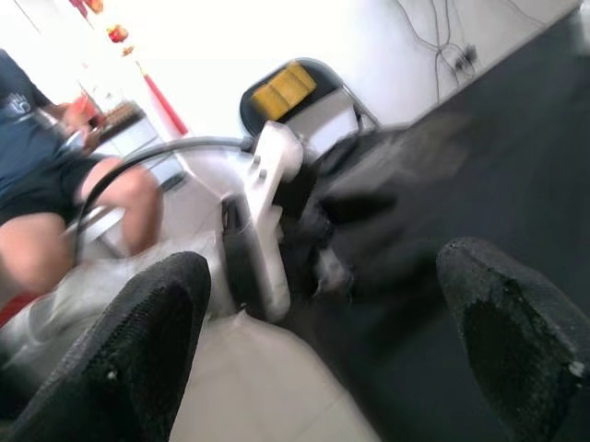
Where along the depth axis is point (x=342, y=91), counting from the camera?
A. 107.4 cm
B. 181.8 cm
A. 107.4 cm
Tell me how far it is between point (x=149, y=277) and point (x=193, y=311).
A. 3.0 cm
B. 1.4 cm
B. 1.4 cm
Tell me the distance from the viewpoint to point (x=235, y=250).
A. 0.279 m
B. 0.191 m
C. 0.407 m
B. 0.191 m
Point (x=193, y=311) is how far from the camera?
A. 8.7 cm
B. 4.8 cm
A. 8.7 cm
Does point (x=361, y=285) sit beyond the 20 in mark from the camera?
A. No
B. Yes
A. No
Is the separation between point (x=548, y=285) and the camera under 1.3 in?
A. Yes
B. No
B. No
